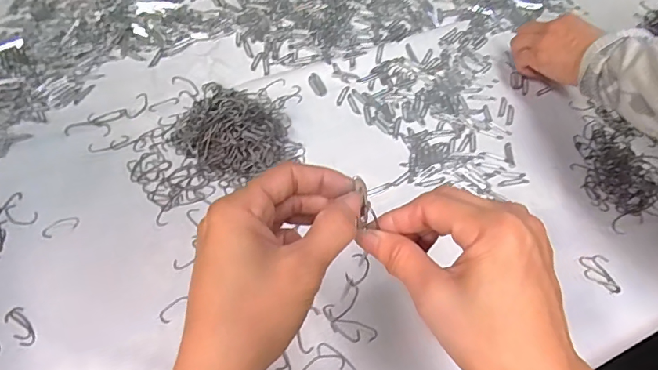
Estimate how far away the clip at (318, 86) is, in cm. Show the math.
Edge pixels: (310, 74), (324, 96)
Physical span: about 3.1 cm
Span in the image = sqrt((324 - 310)^2 + (96 - 74)^2) = 26 px
Focal length: about 440 px
Distance from the camera = focal length * physical span / span in the image = 440 * 3.1 / 26 = 52.5 cm
